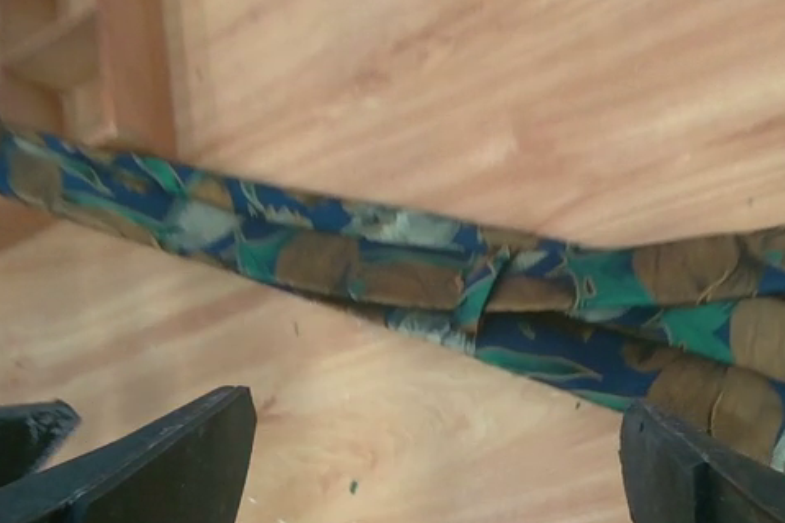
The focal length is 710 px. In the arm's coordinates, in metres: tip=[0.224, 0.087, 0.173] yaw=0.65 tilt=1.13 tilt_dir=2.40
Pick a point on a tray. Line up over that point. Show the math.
Tray: at (125, 30)
Going straight down, the gripper lands at: (593, 440)
Offset right in the picture ≈ -0.258 m
Offset up in the picture ≈ 0.244 m
Picture right, in the arm's axes = (cos(yaw), sin(yaw)) = (cos(0.65), sin(0.65)) = (0.796, 0.605)
Picture up, in the arm's axes = (-sin(yaw), cos(yaw)) = (-0.605, 0.796)
Move = offset right * picture right + offset up * picture up = -0.258 * (0.796, 0.605) + 0.244 * (-0.605, 0.796) = (-0.353, 0.038) m
New position = tip + move = (0.224, 0.087) + (-0.353, 0.038) = (-0.129, 0.125) m
Length of the move = sqrt((-0.353)^2 + 0.038^2) = 0.355 m
Lined up already (within 0.02 m)? 0.355 >= 0.02, so no
